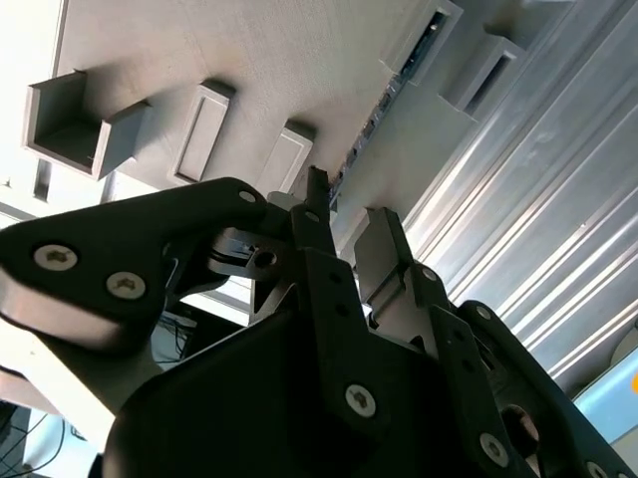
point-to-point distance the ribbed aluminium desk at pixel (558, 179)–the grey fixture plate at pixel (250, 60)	19 cm
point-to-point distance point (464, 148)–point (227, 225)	17 cm
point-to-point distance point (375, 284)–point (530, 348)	23 cm
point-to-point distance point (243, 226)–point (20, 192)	22 cm
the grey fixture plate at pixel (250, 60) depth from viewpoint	20 cm
